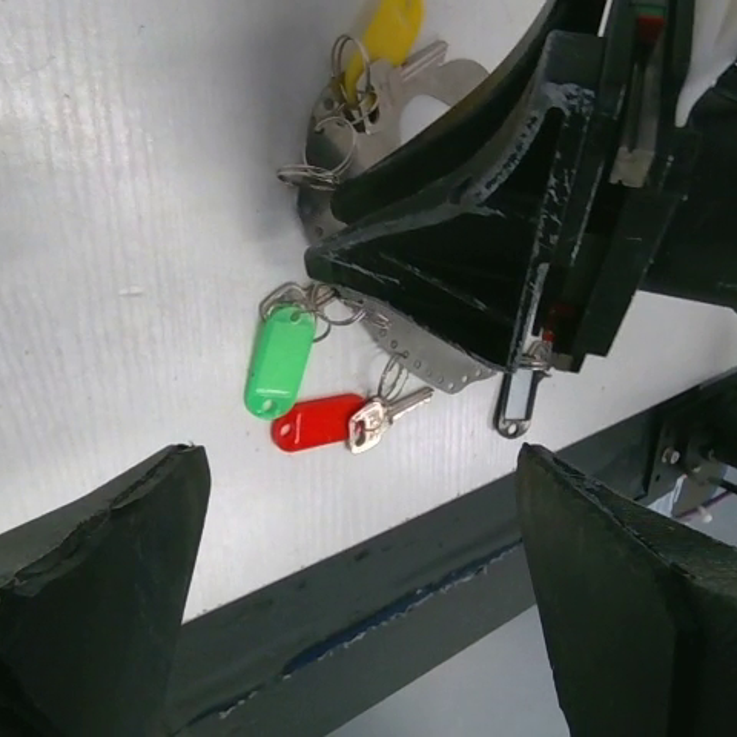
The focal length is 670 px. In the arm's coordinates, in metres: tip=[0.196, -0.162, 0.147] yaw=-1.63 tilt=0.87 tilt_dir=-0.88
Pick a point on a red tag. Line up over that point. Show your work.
Red tag: pixel (309, 429)
Where the gripper would land: (140, 342)
Error right in the picture ≈ 0.069 m
Error up in the picture ≈ -0.051 m
Picture right, in the arm's axes = (cos(yaw), sin(yaw)) = (cos(-1.63), sin(-1.63)) = (-0.059, -0.998)
Picture up, in the arm's axes = (-sin(yaw), cos(yaw)) = (0.998, -0.059)
Move = error right × picture right + error up × picture up = 0.069 × (-0.059, -0.998) + (-0.051) × (0.998, -0.059) = (-0.055, -0.066) m
Goal = tip + move = (0.196, -0.162) + (-0.055, -0.066) = (0.141, -0.228) m
Distance to move = √((-0.055)² + (-0.066)²) = 0.086 m
Lined up before the move (within 0.02 m)? 0.086 ≥ 0.02, so no
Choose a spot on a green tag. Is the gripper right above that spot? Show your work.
Green tag: pixel (286, 337)
Where the gripper would land: (140, 342)
Error right in the picture ≈ 0.055 m
Error up in the picture ≈ -0.006 m
Picture right, in the arm's axes = (cos(yaw), sin(yaw)) = (cos(-1.63), sin(-1.63)) = (-0.059, -0.998)
Picture up, in the arm's axes = (-sin(yaw), cos(yaw)) = (0.998, -0.059)
Move = error right × picture right + error up × picture up = 0.055 × (-0.059, -0.998) + (-0.006) × (0.998, -0.059) = (-0.009, -0.055) m
Goal = tip + move = (0.196, -0.162) + (-0.009, -0.055) = (0.187, -0.217) m
Distance to move = √((-0.009)² + (-0.055)²) = 0.056 m
Lined up (within 0.02 m)? 0.056 ≥ 0.02, so no
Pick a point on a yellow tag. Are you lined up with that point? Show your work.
Yellow tag: pixel (390, 37)
Where the gripper would land: (140, 342)
Error right in the picture ≈ 0.103 m
Error up in the picture ≈ 0.105 m
Picture right, in the arm's axes = (cos(yaw), sin(yaw)) = (cos(-1.63), sin(-1.63)) = (-0.059, -0.998)
Picture up, in the arm's axes = (-sin(yaw), cos(yaw)) = (0.998, -0.059)
Move = error right × picture right + error up × picture up = 0.103 × (-0.059, -0.998) + 0.105 × (0.998, -0.059) = (0.099, -0.109) m
Goal = tip + move = (0.196, -0.162) + (0.099, -0.109) = (0.295, -0.271) m
Distance to move = √(0.099² + (-0.109)²) = 0.147 m
Lined up (within 0.02 m)? 0.147 ≥ 0.02, so no
